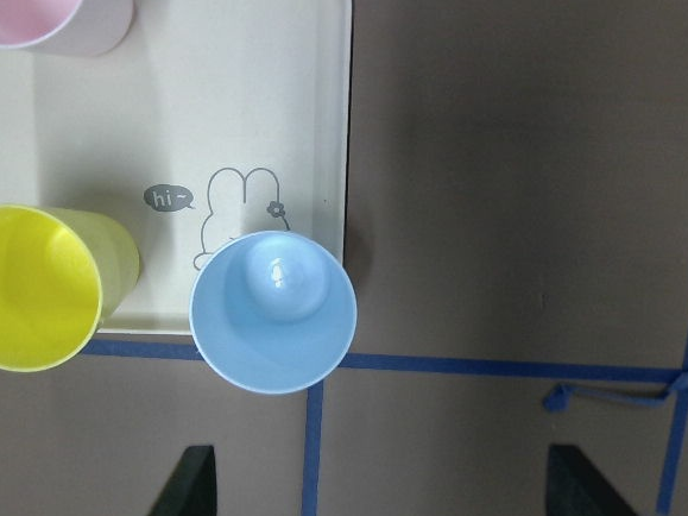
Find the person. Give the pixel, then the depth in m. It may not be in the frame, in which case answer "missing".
missing
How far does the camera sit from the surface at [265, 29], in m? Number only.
0.306
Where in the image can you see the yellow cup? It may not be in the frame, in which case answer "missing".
[32, 287]
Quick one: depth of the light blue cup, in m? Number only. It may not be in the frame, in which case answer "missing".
0.325
